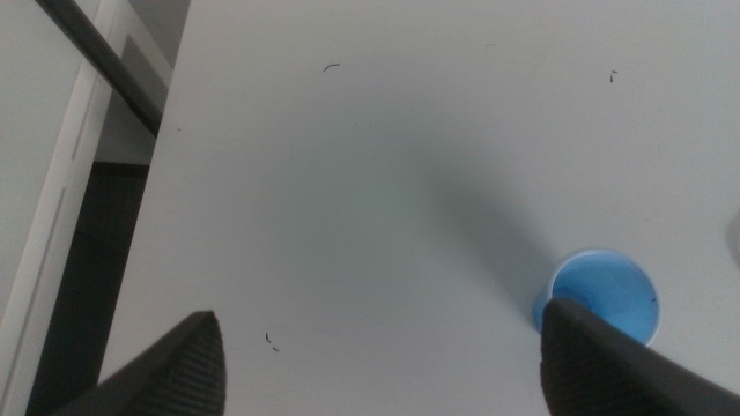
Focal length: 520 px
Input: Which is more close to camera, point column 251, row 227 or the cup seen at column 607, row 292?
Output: the cup seen at column 607, row 292
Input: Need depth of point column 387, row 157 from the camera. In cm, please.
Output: 44.5 cm
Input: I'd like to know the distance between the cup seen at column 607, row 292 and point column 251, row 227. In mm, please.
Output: 274 mm
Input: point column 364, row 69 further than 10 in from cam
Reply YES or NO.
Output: YES
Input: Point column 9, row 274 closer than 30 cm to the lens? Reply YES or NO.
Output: NO
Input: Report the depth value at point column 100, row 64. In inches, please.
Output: 14.5 in
